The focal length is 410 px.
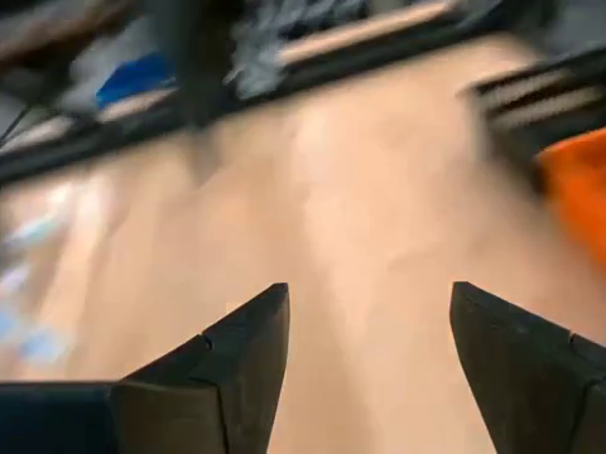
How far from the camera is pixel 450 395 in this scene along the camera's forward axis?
21.7cm

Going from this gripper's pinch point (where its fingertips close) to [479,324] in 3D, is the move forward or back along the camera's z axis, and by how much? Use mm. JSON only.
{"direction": "back", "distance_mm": 22}

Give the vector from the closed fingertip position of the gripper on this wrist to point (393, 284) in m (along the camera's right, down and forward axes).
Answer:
(0.045, 0.021, 0.171)

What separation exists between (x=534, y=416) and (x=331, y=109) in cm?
44.6

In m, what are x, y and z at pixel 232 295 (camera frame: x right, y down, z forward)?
(-0.052, 0.052, 0.311)

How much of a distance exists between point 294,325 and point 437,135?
0.771 feet

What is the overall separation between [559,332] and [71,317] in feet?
1.184

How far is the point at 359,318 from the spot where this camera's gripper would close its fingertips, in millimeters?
165

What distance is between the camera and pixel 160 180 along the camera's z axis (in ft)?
1.504

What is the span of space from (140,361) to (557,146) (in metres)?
0.312

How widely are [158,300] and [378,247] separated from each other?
177 mm

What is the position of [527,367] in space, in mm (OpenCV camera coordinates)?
(39, 25, 69)

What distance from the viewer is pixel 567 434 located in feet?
0.192

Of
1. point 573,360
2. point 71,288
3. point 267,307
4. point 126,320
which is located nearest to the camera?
point 573,360

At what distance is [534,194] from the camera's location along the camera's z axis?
30.2 centimetres

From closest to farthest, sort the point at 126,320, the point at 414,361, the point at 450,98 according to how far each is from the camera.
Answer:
the point at 414,361, the point at 126,320, the point at 450,98

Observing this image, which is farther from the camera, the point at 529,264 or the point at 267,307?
the point at 529,264

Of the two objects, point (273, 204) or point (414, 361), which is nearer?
point (414, 361)

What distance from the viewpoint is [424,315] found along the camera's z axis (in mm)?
255

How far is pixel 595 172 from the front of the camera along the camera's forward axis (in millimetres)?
257

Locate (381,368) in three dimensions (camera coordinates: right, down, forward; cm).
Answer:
(4.7, 8.4, 23.8)

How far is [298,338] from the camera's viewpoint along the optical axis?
268mm

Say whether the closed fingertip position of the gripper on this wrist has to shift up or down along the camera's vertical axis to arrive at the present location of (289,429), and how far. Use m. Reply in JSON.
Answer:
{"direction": "down", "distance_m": 0.095}

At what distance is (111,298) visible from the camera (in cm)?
34.4

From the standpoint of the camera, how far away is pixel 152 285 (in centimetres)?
34.3

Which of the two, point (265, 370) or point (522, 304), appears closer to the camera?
point (265, 370)

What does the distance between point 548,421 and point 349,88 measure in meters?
0.485
